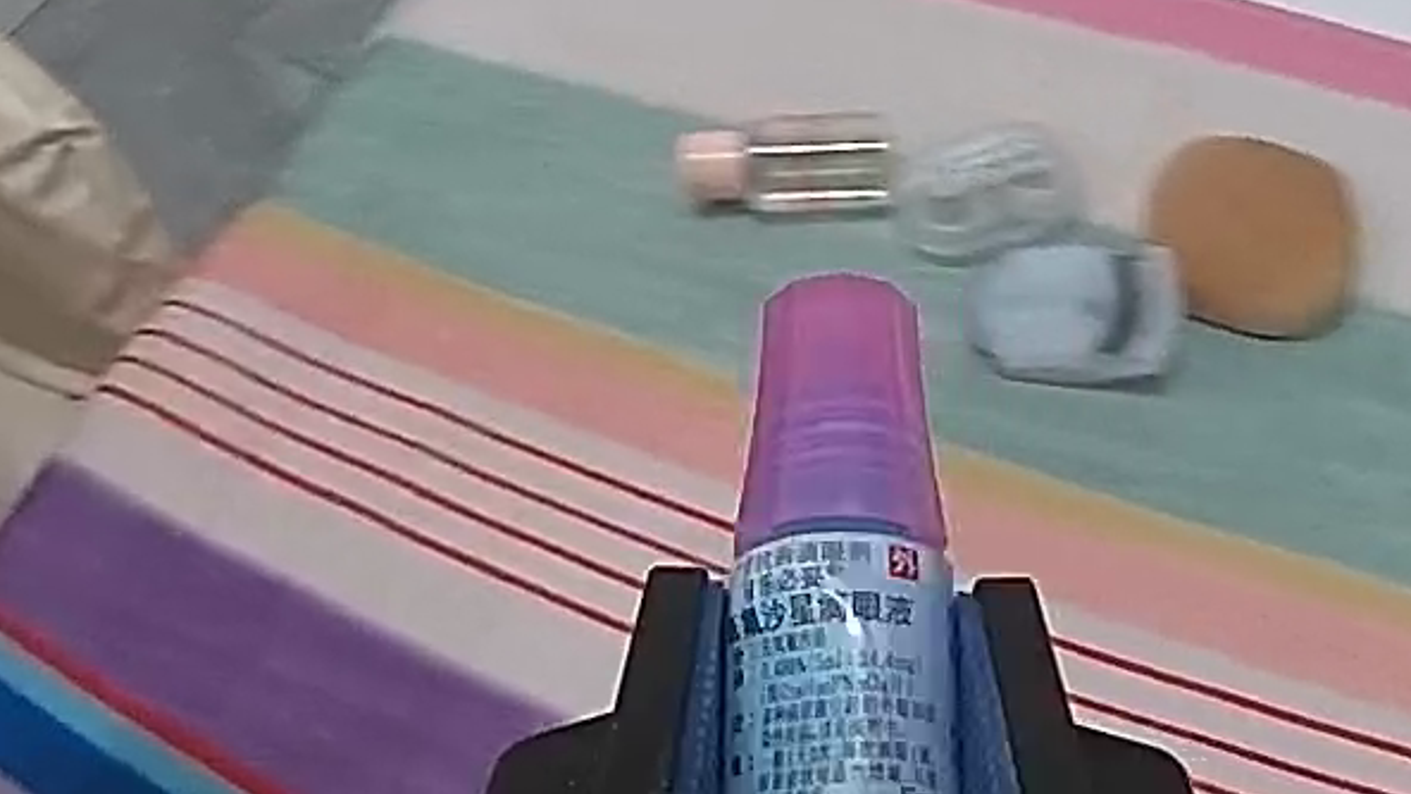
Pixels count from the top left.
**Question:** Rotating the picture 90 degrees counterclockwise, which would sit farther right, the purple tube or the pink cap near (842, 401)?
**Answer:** The purple tube.

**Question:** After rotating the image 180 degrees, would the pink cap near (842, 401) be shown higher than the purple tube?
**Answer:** No.

